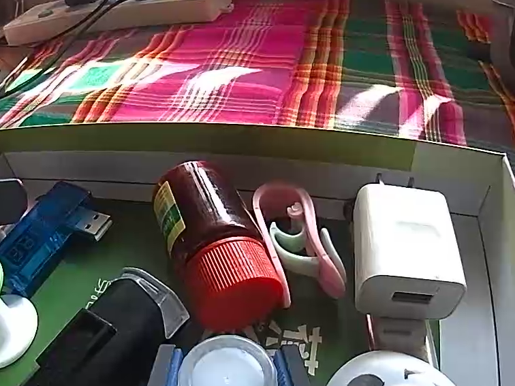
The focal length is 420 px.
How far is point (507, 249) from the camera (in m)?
0.126
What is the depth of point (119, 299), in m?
0.128
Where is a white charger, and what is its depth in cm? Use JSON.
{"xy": [404, 246], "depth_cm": 11.6}
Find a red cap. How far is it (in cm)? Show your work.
Pixel: (234, 284)
Opposite edges: (190, 300), (274, 267)
Apparent size = sqrt((274 - 190)^2 + (300 - 267)^2) = 90 px
Actual size: about 2.7 cm
Distance from the camera = focal length * actual size / apparent size = 420 * 2.7 / 90 = 12.6 cm
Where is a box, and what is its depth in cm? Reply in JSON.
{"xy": [199, 137], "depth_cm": 16.8}
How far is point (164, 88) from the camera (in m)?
0.253
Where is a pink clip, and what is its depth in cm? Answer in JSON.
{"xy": [298, 233], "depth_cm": 14.9}
